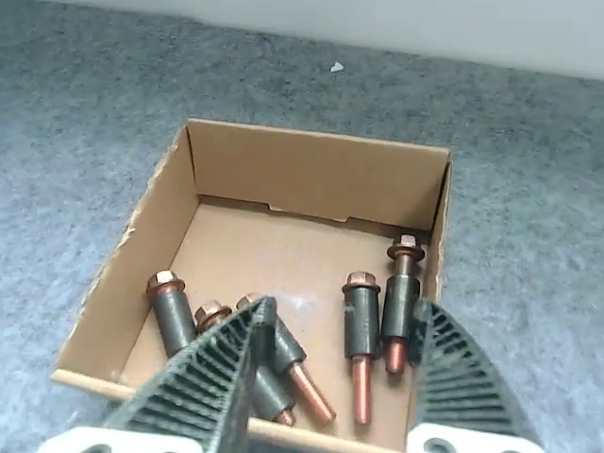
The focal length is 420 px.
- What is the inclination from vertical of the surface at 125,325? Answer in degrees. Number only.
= 2
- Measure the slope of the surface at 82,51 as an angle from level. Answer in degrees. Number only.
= 0
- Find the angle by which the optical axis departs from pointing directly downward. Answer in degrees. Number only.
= 33
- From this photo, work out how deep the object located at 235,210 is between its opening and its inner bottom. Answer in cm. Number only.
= 5.1
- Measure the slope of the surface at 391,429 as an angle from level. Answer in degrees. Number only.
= 1
